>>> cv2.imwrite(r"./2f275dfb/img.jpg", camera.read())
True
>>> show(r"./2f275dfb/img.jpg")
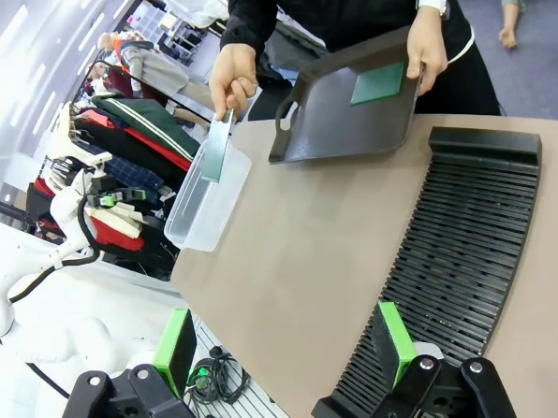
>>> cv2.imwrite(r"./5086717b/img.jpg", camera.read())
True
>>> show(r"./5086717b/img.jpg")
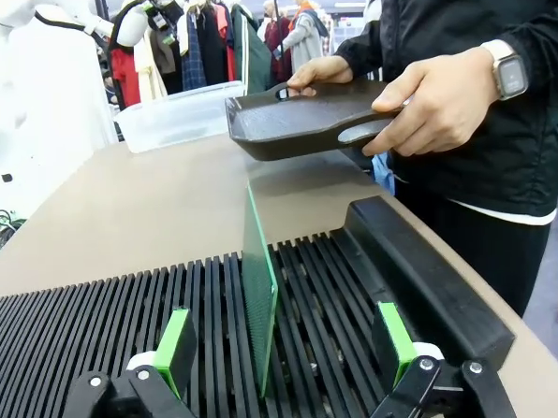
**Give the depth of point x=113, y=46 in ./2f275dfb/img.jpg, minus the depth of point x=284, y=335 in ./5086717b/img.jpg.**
2505 mm

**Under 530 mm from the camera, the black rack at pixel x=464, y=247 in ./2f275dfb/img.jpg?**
yes

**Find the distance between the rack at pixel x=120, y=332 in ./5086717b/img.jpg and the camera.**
217 mm

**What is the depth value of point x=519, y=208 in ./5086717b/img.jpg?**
368 mm

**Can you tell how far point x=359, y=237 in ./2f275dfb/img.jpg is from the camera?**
575 mm

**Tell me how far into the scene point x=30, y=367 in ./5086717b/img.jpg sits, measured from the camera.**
176 mm

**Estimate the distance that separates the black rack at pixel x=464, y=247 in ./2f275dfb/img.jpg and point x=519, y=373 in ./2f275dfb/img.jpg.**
184 mm

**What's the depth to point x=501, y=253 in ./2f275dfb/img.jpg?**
359 mm

